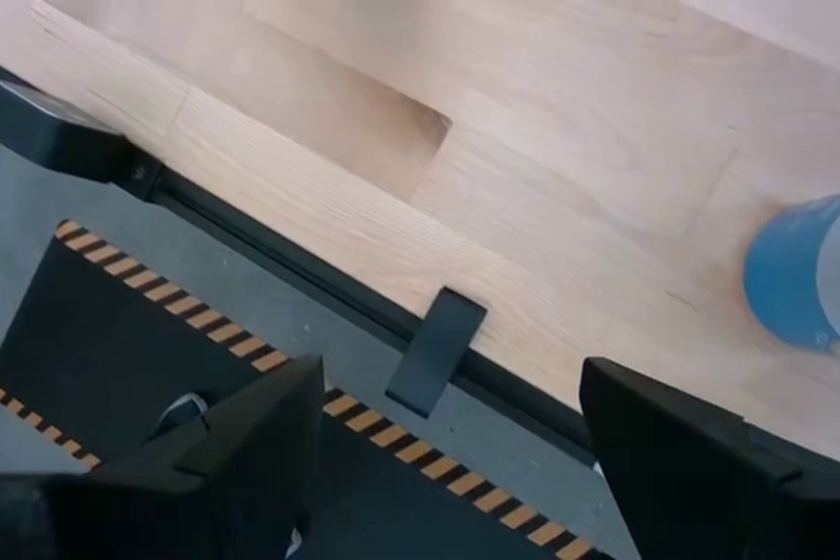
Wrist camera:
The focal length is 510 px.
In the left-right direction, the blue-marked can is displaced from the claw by 12.8 cm right.
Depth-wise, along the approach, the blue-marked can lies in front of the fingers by 6.2 cm.
